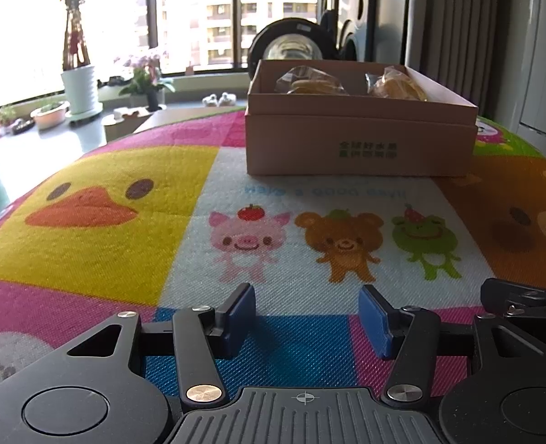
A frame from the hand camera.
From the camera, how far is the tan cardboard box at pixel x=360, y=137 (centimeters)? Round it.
26
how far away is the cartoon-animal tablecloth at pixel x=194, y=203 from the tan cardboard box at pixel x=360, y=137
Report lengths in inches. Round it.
5
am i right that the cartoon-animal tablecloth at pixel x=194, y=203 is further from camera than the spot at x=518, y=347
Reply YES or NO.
YES
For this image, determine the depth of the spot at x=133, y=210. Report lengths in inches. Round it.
9
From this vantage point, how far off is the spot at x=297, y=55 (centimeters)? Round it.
173
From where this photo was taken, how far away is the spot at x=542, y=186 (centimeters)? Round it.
26
